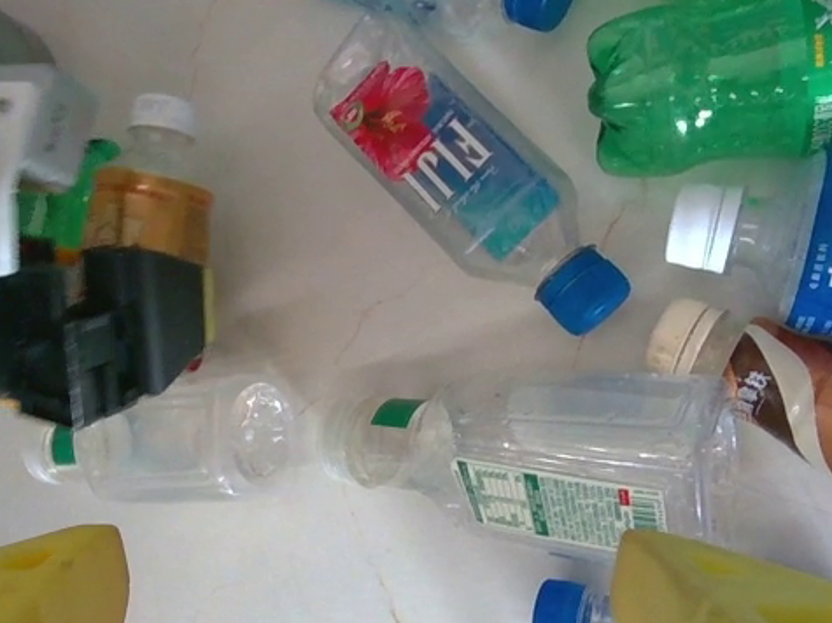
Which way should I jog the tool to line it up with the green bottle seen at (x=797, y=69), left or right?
right
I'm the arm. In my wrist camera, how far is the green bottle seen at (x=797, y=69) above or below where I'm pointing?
up 1.8 inches
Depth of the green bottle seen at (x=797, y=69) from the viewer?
8.5 inches
